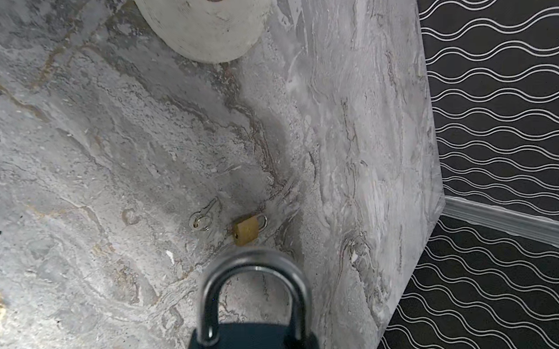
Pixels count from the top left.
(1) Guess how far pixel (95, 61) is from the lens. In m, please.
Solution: 0.181 metres.
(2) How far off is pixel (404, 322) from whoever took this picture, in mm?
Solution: 709 millimetres.
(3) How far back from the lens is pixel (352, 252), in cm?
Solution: 48.1 centimetres.
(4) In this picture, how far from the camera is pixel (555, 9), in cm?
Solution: 43.2 centimetres.
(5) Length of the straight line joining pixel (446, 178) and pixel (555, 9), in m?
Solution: 0.401 metres.
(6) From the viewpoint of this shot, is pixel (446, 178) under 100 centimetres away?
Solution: Yes.
